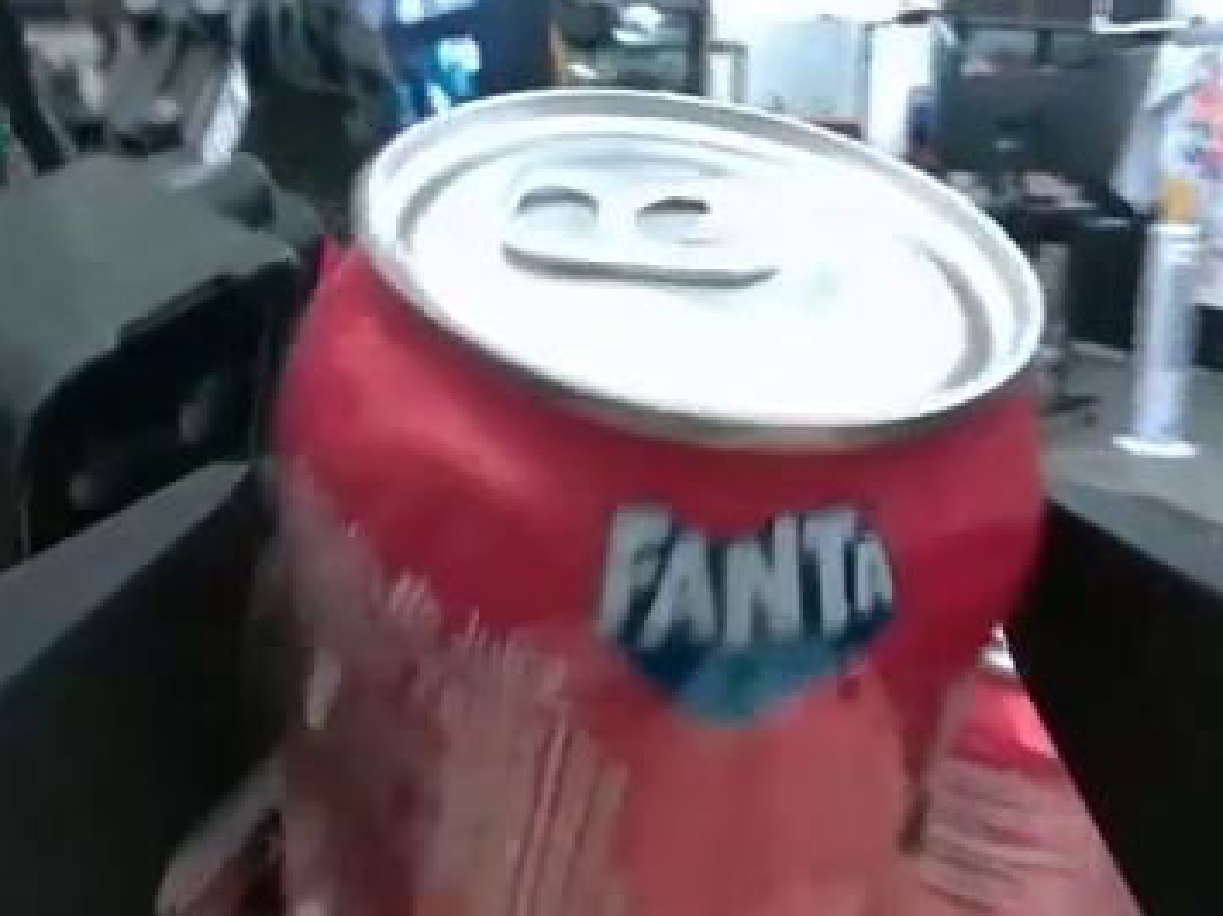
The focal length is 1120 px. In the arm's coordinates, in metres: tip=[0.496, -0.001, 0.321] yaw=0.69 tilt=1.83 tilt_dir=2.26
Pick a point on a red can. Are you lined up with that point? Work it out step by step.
Red can: pixel (659, 421)
Spot straight below the gripper: (635, 494)
Error right in the image ≈ -0.002 m
Error up in the image ≈ -0.035 m (measured in the arm's xy plane; from this camera angle, the point appears above the landing spot)
Image right, in the arm's axes = (cos(yaw), sin(yaw)) = (cos(0.69), sin(0.69)) = (0.771, 0.637)
Image up, in the arm's axes = (-sin(yaw), cos(yaw)) = (-0.637, 0.771)
Move = error right × image right + error up × image up = -0.002 × (0.771, 0.637) + (-0.035) × (-0.637, 0.771) = (0.021, -0.028) m
New position = tip + move = (0.496, -0.001) + (0.021, -0.028) = (0.517, -0.029) m
Distance to move = √(0.021² + (-0.028)²) = 0.035 m
Lined up (within 0.02 m)? 0.035 ≥ 0.02, so no
